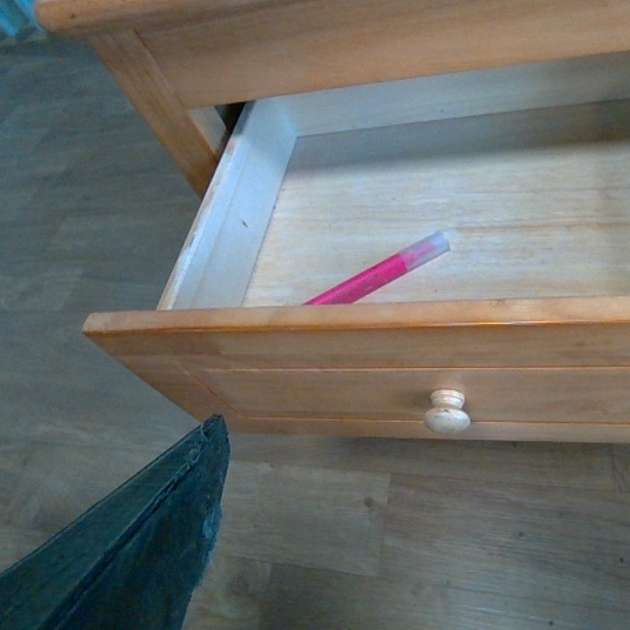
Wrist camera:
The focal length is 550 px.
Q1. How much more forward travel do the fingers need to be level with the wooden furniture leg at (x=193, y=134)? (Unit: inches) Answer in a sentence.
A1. For the fingertips to be even with the wooden furniture leg at (x=193, y=134), the arm must advance 13.3 inches.

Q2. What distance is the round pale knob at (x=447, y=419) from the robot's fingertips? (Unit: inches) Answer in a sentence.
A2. From the fingertips, the distance to the round pale knob at (x=447, y=419) comes to 7.4 inches.

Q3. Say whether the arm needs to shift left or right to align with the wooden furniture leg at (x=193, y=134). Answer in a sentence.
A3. Horizontally, the wooden furniture leg at (x=193, y=134) is offset from the gripper to the left.

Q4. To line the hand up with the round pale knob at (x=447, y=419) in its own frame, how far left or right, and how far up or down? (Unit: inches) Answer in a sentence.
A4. The in-plane displacement from the gripper axis to the round pale knob at (x=447, y=419) amounts to 0.7 inches to the right and 4.8 inches down.

